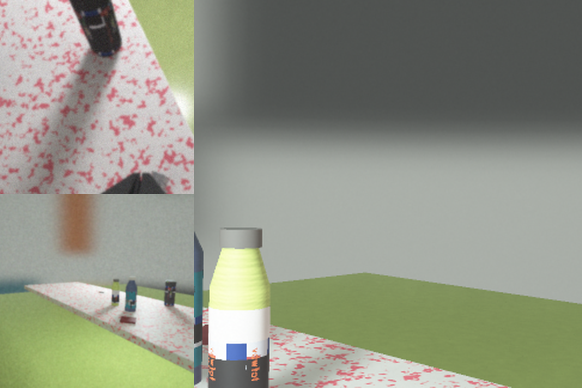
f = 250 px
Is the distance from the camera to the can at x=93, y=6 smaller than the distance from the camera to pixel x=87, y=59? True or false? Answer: True.
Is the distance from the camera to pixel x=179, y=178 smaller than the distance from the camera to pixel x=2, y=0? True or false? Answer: True.
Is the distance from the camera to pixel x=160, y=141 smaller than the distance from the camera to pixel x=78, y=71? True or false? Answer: True.
